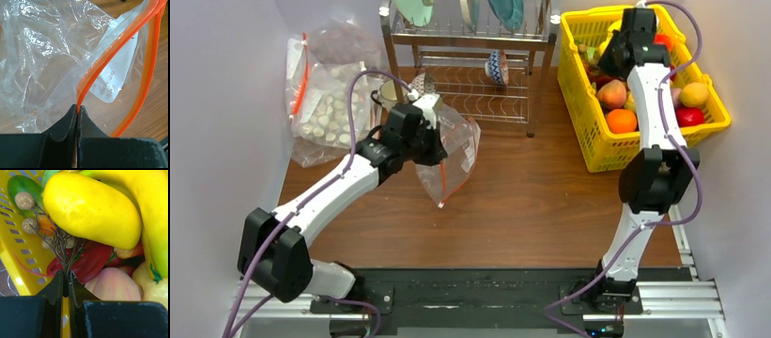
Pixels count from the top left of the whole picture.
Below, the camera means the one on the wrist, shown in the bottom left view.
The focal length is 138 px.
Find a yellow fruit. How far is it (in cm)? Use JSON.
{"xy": [89, 208], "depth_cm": 12.3}
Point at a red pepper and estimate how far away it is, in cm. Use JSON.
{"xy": [94, 263], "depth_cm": 17.1}
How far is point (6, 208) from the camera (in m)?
0.210
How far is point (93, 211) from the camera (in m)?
0.123
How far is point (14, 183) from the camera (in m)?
0.213
